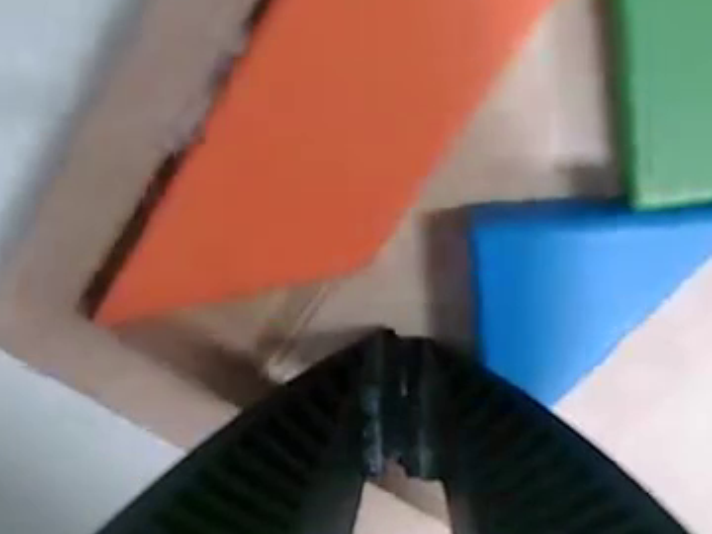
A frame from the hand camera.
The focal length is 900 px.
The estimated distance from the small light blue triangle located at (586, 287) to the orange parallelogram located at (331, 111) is 0.04 m.
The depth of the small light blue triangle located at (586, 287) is 0.11 m.
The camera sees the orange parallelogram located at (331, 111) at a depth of 0.10 m.
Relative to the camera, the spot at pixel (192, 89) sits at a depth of 0.10 m.
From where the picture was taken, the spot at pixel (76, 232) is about 0.11 m away.
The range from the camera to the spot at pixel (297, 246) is 0.11 m.
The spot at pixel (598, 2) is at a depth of 0.10 m.
